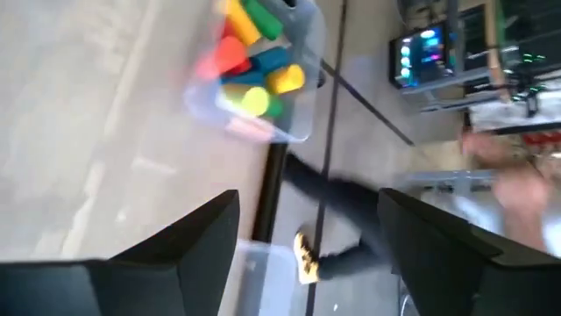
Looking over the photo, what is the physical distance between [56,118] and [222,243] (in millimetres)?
237

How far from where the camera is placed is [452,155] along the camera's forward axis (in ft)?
13.216

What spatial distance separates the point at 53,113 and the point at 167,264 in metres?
0.255

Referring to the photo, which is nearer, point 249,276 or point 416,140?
point 249,276

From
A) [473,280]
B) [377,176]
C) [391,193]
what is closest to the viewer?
[473,280]

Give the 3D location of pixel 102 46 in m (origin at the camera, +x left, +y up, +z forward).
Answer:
(0.169, 0.106, 0.270)

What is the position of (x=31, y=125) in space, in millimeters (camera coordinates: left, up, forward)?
(201, 26, 227)

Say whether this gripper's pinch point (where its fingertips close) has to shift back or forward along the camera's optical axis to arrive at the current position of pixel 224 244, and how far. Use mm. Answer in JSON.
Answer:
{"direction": "back", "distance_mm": 20}

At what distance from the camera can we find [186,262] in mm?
63

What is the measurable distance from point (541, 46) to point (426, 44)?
1057 mm

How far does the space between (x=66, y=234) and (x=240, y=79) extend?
23.3 cm

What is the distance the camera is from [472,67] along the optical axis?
260.5cm

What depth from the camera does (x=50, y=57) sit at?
0.787 ft

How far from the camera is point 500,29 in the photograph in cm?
264.5

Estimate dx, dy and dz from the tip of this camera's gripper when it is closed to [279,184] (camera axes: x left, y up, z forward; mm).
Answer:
(11, -20, 292)

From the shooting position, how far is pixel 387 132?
2.657 meters

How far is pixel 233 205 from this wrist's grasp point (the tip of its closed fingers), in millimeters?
29

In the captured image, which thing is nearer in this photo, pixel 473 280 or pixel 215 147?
pixel 473 280

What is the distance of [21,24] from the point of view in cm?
22.9

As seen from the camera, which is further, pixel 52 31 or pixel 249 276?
pixel 249 276

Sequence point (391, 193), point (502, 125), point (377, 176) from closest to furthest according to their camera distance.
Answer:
point (391, 193) < point (377, 176) < point (502, 125)

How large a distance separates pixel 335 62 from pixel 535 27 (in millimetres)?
2215

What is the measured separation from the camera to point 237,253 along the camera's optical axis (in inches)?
13.96

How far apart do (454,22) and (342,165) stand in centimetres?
200.4

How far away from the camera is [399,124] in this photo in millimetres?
2861

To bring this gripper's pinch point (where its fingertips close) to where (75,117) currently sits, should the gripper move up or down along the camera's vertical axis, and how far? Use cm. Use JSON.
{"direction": "up", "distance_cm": 5.4}

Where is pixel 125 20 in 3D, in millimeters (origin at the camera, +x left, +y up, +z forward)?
(156, 139, 286)
